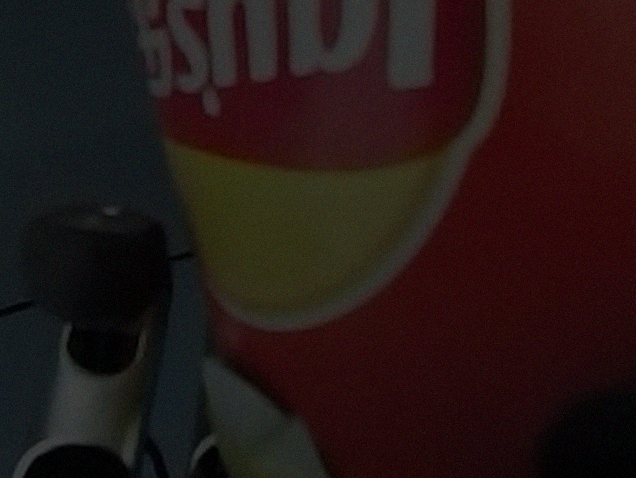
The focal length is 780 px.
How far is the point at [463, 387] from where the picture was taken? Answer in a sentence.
Seen from the camera, the point at [463, 387] lies at a depth of 6.2cm.
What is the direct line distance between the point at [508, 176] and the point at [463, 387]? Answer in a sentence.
Between the point at [508, 176] and the point at [463, 387], the distance is 1.7cm.
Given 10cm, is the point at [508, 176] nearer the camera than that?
Yes.
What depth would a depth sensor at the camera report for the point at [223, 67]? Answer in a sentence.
Relative to the camera, the point at [223, 67] sits at a depth of 6.2cm.
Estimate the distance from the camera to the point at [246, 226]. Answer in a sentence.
Looking through the camera, the point at [246, 226] is about 6.6cm away.
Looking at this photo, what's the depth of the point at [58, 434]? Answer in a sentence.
The photo places the point at [58, 434] at a depth of 11.8cm.
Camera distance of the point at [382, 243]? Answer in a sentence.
The point at [382, 243] appears at a camera distance of 6.0cm.
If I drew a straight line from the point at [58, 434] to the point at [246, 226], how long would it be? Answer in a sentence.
Between the point at [58, 434] and the point at [246, 226], the distance is 6.7cm.
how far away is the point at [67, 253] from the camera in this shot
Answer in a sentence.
The camera sees the point at [67, 253] at a depth of 11.3cm.
